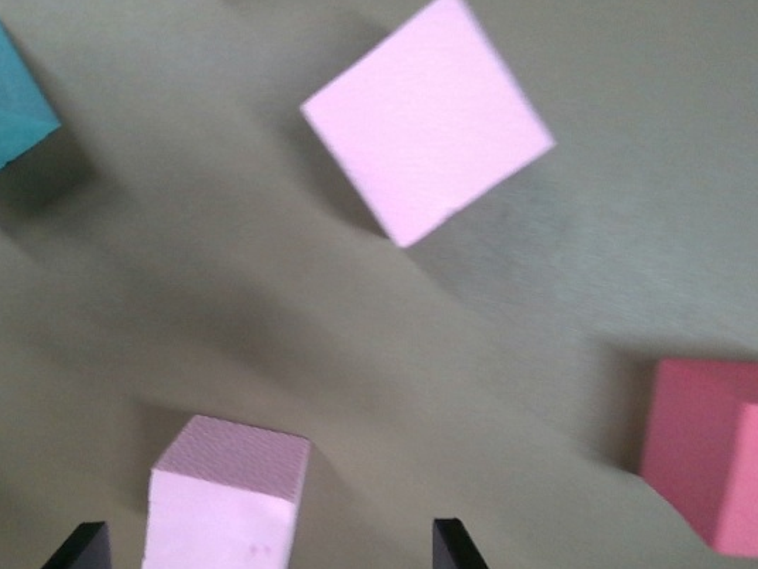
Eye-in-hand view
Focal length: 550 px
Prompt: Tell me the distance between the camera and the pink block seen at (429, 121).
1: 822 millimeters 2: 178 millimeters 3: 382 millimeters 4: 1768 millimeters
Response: 2

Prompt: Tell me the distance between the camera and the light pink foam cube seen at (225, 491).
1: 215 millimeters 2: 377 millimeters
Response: 1

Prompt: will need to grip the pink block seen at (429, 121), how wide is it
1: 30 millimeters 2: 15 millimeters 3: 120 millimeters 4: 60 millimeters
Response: 4

